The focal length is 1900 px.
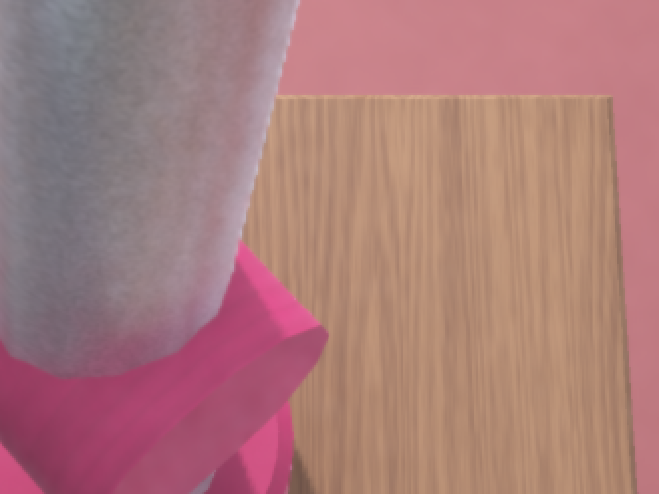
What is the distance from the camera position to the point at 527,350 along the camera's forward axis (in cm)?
53.9

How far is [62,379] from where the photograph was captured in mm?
359

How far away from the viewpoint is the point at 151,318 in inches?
13.22

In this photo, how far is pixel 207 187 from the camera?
0.295m

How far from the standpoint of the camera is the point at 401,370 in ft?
1.756

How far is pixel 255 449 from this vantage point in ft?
1.608

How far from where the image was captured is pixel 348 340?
21.16 inches
